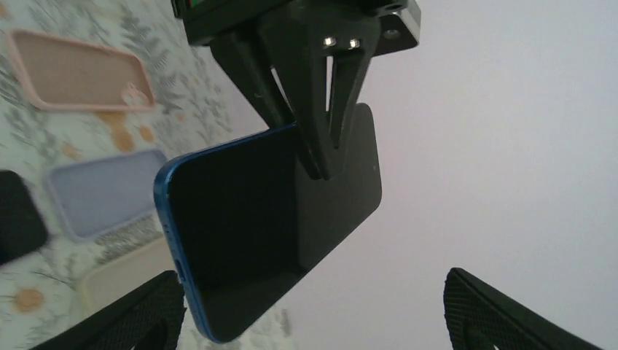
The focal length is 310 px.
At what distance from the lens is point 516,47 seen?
45.5 centimetres

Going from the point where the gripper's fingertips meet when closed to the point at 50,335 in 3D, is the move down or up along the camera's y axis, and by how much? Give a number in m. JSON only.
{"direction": "down", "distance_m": 0.099}

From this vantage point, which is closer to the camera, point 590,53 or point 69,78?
point 69,78

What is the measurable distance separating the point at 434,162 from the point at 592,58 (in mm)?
248

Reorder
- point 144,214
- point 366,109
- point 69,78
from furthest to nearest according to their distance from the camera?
point 144,214 → point 69,78 → point 366,109

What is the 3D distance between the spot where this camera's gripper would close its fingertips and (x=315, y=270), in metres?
0.54

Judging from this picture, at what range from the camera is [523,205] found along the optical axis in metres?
0.49

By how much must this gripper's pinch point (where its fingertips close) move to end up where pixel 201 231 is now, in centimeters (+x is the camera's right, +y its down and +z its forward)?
(-3.7, -1.6, 0.6)

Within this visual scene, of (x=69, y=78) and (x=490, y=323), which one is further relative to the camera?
(x=69, y=78)

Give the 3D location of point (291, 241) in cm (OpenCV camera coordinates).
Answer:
(-0.8, 2.8, 13.7)

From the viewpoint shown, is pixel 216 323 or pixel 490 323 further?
pixel 216 323

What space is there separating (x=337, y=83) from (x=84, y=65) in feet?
1.09

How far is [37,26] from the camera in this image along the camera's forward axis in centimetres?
31.1

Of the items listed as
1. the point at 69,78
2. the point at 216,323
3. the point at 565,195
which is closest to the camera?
the point at 216,323

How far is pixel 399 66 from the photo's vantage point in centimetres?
51.0

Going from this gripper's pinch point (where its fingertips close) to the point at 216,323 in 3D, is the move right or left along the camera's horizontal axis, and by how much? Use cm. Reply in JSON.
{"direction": "left", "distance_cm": 3.5}

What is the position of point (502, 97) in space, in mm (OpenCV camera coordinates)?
(292, -122, 472)

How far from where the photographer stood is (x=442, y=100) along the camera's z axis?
1.636 feet

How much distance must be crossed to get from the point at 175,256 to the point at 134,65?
1.330 ft

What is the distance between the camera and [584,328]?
49.2 centimetres

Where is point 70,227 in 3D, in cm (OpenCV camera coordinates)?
(-22.9, 4.7, 29.5)

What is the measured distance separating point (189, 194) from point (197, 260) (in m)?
0.02

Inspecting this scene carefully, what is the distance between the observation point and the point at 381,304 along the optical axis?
23.09 inches

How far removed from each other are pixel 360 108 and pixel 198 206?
121 mm

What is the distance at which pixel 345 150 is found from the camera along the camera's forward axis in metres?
0.16

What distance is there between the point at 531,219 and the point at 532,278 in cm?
9.9

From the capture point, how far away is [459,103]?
1.613 ft
